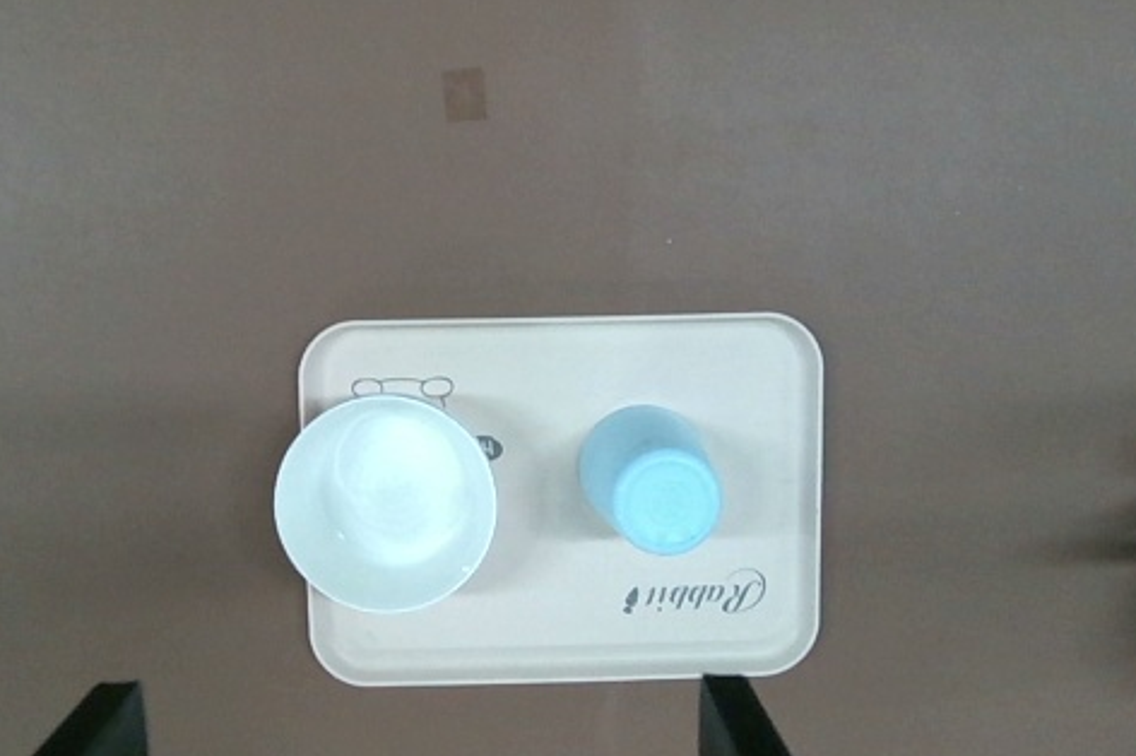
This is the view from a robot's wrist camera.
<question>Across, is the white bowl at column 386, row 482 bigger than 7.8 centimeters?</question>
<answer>Yes.</answer>
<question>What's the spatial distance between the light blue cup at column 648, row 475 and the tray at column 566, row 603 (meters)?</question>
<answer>0.134 meters.</answer>
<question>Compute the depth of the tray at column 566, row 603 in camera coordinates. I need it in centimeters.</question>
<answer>56.4 centimeters.</answer>
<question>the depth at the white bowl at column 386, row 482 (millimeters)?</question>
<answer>540 millimeters.</answer>
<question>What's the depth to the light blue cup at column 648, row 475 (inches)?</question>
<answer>18.6 inches.</answer>
